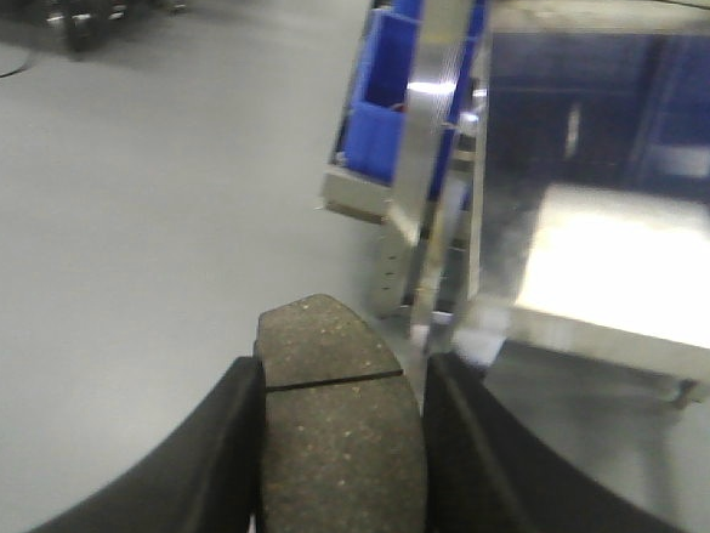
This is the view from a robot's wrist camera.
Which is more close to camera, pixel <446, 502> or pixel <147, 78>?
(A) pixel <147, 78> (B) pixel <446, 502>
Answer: (B)
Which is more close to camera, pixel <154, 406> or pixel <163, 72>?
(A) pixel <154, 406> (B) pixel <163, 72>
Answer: (A)
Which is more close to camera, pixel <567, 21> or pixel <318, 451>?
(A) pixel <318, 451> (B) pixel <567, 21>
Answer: (A)
